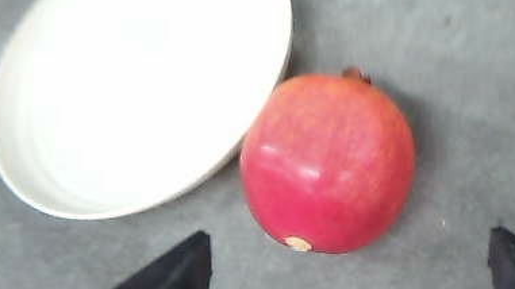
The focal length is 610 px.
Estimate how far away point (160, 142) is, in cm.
35.6
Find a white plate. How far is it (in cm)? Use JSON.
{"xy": [142, 65], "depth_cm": 38.8}
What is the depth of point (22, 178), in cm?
34.6
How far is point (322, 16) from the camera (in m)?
0.363
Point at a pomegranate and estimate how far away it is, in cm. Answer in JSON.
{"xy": [327, 162], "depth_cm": 24.0}
